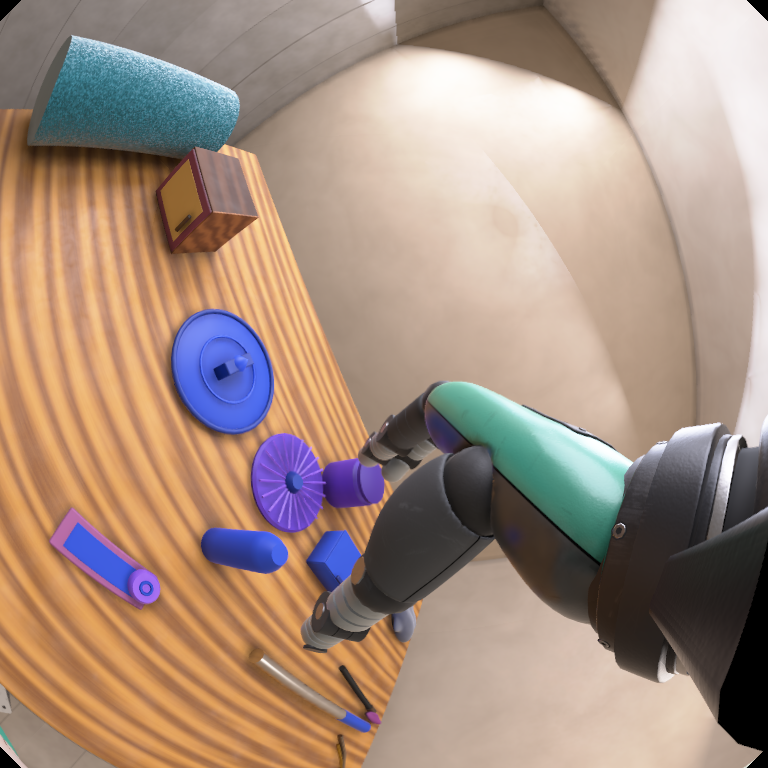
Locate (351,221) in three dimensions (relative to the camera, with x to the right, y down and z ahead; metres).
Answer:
(-0.168, -0.842, 1.498)

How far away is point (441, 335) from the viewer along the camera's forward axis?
156.6 centimetres

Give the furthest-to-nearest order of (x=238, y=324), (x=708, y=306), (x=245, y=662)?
(x=708, y=306), (x=238, y=324), (x=245, y=662)

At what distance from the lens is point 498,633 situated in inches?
53.91

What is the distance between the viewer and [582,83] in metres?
0.848

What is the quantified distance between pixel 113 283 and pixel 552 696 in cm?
218.9

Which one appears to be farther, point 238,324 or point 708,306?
point 708,306

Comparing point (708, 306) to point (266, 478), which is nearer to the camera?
point (266, 478)

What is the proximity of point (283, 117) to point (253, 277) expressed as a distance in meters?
1.449

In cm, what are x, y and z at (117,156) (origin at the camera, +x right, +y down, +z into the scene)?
(-59.3, -50.7, 39.6)

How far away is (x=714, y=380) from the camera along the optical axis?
0.967m

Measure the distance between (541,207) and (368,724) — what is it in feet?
6.815

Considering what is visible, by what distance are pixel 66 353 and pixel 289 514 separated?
0.556 metres

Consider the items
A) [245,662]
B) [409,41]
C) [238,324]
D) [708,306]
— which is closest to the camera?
[245,662]

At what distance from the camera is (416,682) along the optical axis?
122.7 centimetres

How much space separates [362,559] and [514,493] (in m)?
0.071

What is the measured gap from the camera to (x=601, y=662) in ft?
2.888

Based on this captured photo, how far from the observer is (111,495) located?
0.341 metres

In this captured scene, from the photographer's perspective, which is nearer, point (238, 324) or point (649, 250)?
point (238, 324)

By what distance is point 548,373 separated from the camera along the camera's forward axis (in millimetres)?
1453

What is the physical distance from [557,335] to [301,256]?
1.417 metres

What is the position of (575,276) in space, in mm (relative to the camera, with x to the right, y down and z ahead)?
(903, -507, 1255)

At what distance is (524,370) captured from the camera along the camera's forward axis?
4.886ft
